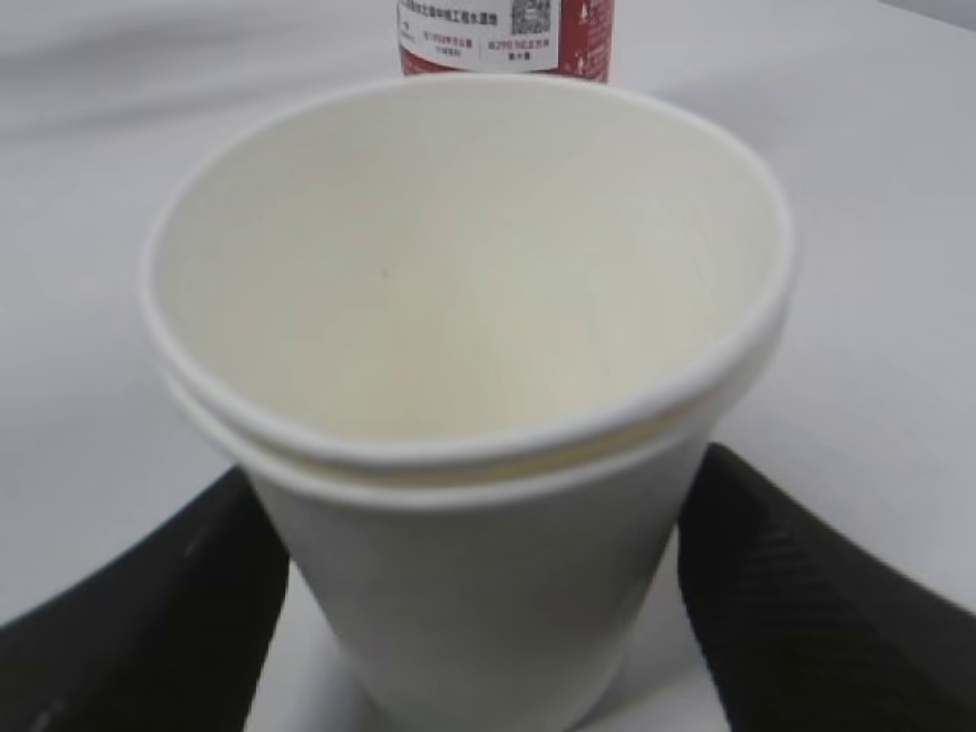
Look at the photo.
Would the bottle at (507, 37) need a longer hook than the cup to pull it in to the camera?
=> yes
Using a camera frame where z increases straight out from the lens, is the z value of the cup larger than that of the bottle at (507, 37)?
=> no
